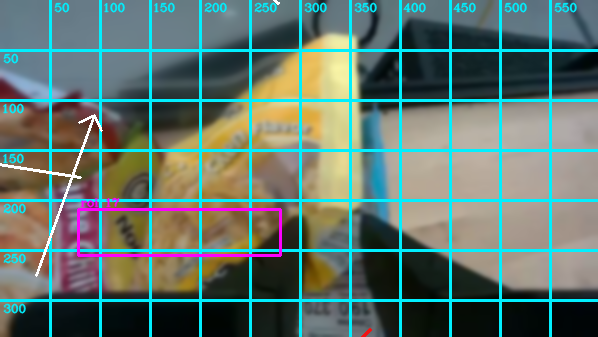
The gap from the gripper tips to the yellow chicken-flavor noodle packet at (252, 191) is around 3 cm.
